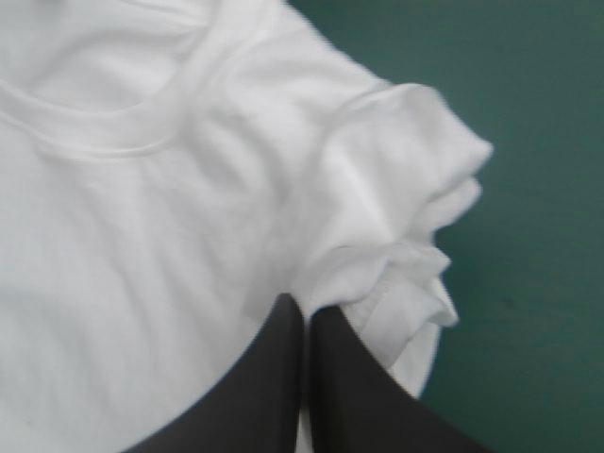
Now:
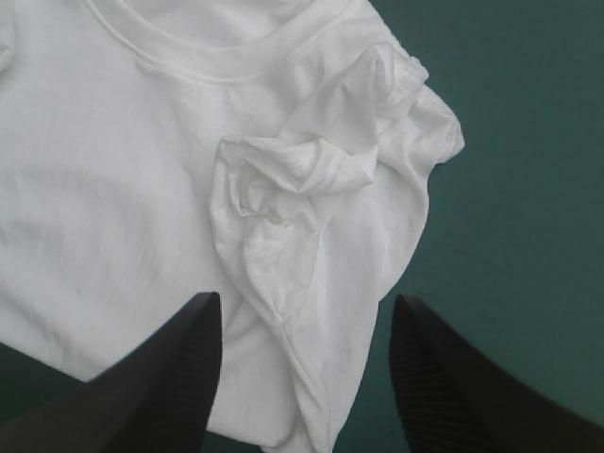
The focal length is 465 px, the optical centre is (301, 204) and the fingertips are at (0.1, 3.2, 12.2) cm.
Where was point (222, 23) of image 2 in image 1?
[111, 77]
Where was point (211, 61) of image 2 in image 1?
[113, 130]
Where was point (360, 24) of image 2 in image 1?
[278, 46]
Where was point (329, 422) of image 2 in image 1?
out of view
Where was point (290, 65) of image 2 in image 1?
[198, 119]
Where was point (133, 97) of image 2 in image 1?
[38, 190]
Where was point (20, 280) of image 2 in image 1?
out of view
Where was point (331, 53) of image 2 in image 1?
[247, 93]
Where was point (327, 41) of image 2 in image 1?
[235, 79]
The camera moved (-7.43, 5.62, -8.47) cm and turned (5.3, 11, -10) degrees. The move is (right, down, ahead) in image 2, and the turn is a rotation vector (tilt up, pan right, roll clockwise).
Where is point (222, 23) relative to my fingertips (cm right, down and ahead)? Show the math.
Same point in image 1: (111, 77)
Lens distortion: small
With the camera's turn undone = (111, 77) rotated by (-5.3, -11, 10) degrees = (28, 71)
Shift in x = 28 - 222 = -194 px
Pixels from centre = 28 - 301 = -273 px
Depth = (focal length × move right - pixels from centre × move ahead) / shift = (465 × (-7.43) - (-273) × (-8.47)) / (-194) = (-3454.95 - 2312.31) / (-194) = -5767.26 / (-194) = 29.7 cm
Right of the camera = (x - centre x) × depth / focal length = (222 - 301) × 29.7 / 465 = -5.0 cm
Down from the camera = (y - centre y) × depth / focal length = (23 - 204) × 29.7 / 465 = -11.6 cm
Offset = (right, down, depth) - fingertips = (-5.0, -11.6, 29.7) - (0.1, 3.2, 12.2) = (-5.1, -14.8, 17.5) cm
Between the fingers? no
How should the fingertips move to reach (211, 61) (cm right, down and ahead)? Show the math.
Same point in image 1: (113, 130)
Lens distortion: small
With the camera's turn undone = (113, 130) rotated by (-5.3, -11, 10) degrees = (17, 126)
Shift in x = 17 - 211 = -194 px
Pixels from centre = 17 - 301 = -284 px
Depth = (focal length × move right - pixels from centre × move ahead) / shift = (465 × (-7.43) - (-284) × (-8.47)) / (-194) = (-3454.95 - 2405.48) / (-194) = -5860.43 / (-194) = 30.2 cm
Right of the camera ≈ -5.7 cm
Down from the camera ≈ -9.2 cm
Offset = (right, down, depth) - fingertips = (-5.7, -9.2, 30.2) - (0.1, 3.2, 12.2) = (-5.8, -12.4, 18.0) cm
Between the fingers? no
